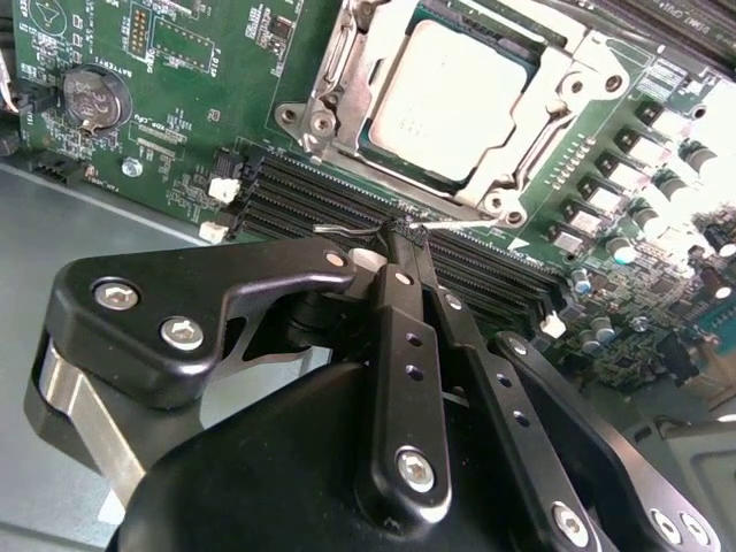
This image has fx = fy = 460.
Guess how far point (554, 254) is from the lens. (in millimeters) Tell me briefly. Roughly 188 millimeters.
dist point (488, 63) to point (704, 529)? (in millimeters) Tell me briefly. roughly 126 millimeters
What is the depth value of point (685, 282)? (in millimeters) Tell me briefly. Depth: 191 millimeters.
100 millimeters — is point (265, 124) closer than that to the camera? Nope.
Find the depth of point (488, 63). (in millimeters) Tell me briefly. Looks like 138 millimeters.
Do you think point (704, 529) or point (196, 160) is closer to the camera? Answer in a sentence. Pretty sure it's point (704, 529).
Looking at this photo, what's the depth of point (572, 156)? (in millimeters) Answer in a sentence. It's about 163 millimeters away.
